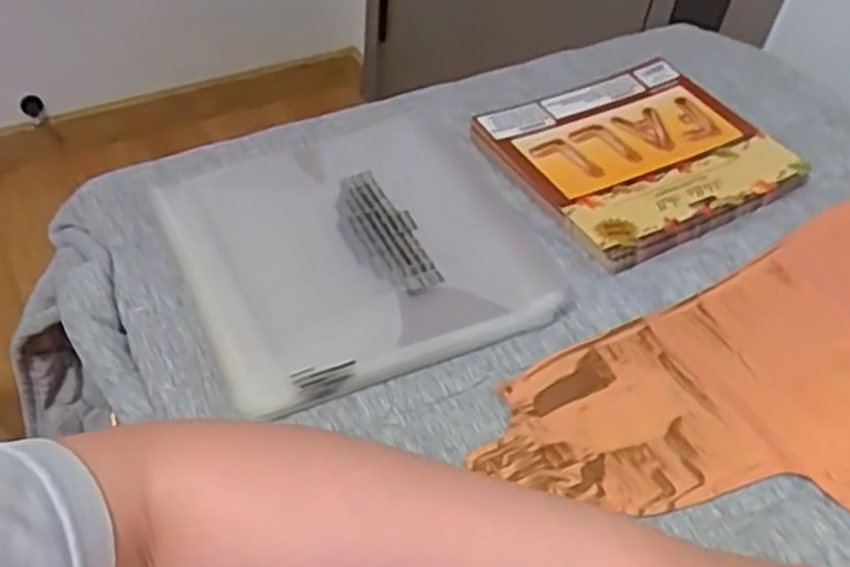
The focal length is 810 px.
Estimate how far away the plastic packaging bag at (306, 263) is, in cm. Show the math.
Edges: (214, 352), (540, 240)
Physical size ~ 22.7 cm
Size in the image = sqrt((540 - 214)**2 + (352 - 240)**2) = 345 px
Depth = focal length * physical size / size in the image = 810 * 22.7 / 345 = 53.3 cm
